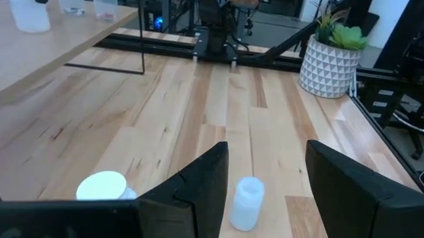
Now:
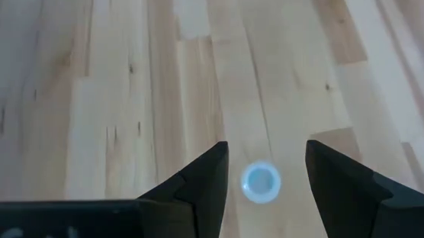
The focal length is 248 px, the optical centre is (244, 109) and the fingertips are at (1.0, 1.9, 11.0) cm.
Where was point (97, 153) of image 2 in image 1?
[120, 171]
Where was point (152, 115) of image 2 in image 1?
[170, 158]
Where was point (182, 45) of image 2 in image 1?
[205, 126]
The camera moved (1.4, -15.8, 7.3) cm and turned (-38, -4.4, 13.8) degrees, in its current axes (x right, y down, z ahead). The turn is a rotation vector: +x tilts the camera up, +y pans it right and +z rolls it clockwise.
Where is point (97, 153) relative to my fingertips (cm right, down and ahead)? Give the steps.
Match in image 1: (120, 171)
Lens distortion: small
Without the rotation = (120, 171) rotated by (38, 4.4, -13.8) degrees = (139, 28)
Parallax in y = 28 - 153 = -125 px
Pixels from centre = 28 - 109 = -81 px
Depth = (focal length * move down - pixels from centre * move ahead) / parallax = (248 * (-15.8) - (-81) * 7.3) / (-125) = (-3918.4 - (-591.3)) / (-125) = -3327.1 / (-125) = 26.6 cm
Right of the camera ≈ -15.9 cm
Down from the camera ≈ 4.8 cm
From the fingertips = (right, down, depth) - fingertips = (-15.9, 4.8, 26.6) - (1.0, 1.9, 11.0) = (-16.9, 2.9, 15.6) cm
Between the fingers? no
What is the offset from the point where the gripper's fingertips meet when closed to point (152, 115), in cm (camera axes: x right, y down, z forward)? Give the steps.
Match in image 1: (170, 158)
Lens distortion: small
Without the rotation = (170, 158) rotated by (38, 4.4, -13.8) degrees = (179, 2)
Parallax in y = 2 - 115 = -113 px
Pixels from centre = 2 - 109 = -107 px
Depth = (focal length * move down - pixels from centre * move ahead) / parallax = (248 * (-15.8) - (-107) * 7.3) / (-113) = (-3918.4 - (-781.1)) / (-113) = -3137.3 / (-113) = 27.8 cm
Right of the camera = (x - centre x) * depth / focal length = (152 - 244) * 27.8 / 248 = -10.3 cm
Down from the camera = (y - centre y) * depth / focal length = (115 - 109) * 27.8 / 248 = 0.7 cm
From the fingertips = (right, down, depth) - fingertips = (-10.3, 0.7, 27.8) - (1.0, 1.9, 11.0) = (-11.3, -1.2, 16.8) cm
Between the fingers? no
